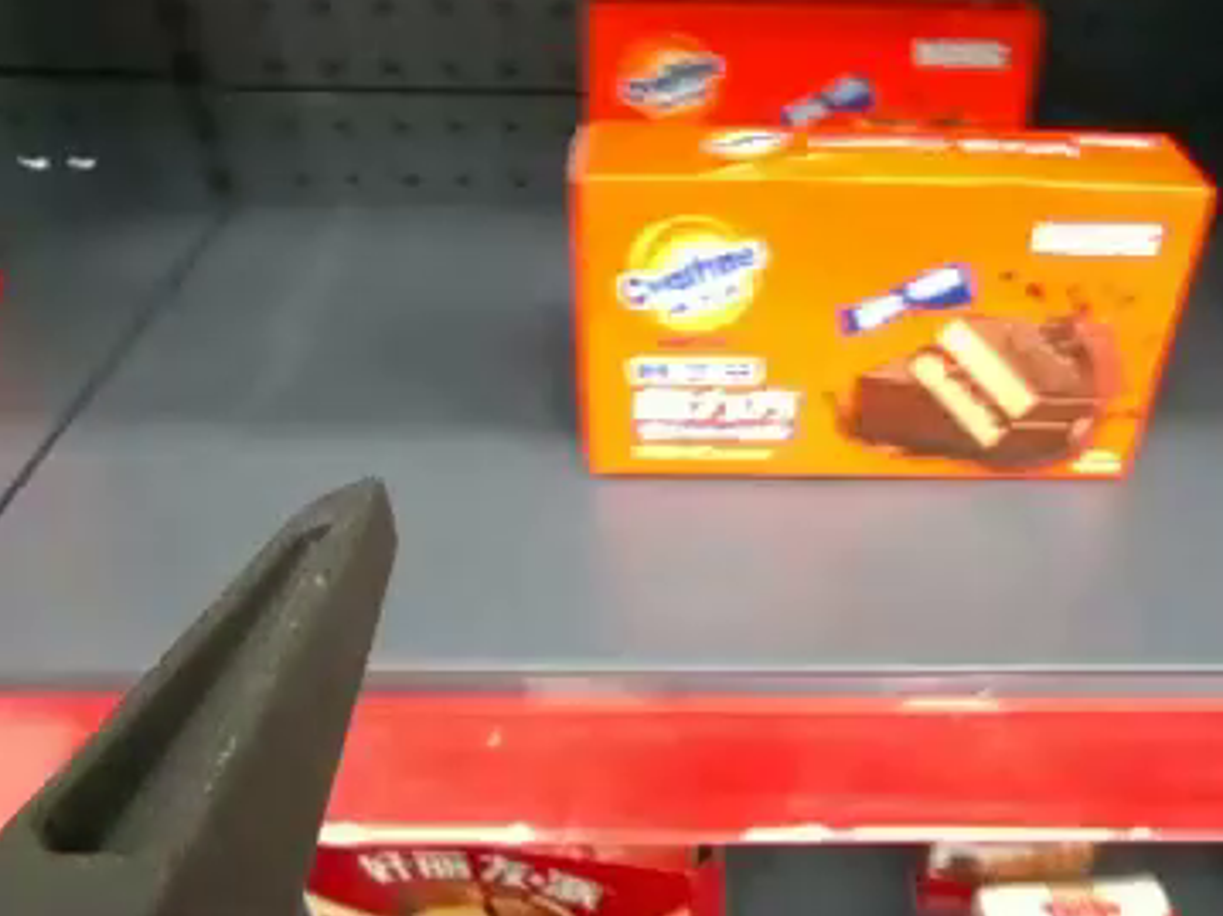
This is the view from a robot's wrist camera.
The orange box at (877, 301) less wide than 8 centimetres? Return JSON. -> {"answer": false}
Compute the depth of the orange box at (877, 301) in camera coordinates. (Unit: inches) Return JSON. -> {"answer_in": 12.8}
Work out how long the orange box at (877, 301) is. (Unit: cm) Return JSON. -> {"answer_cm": 17.7}
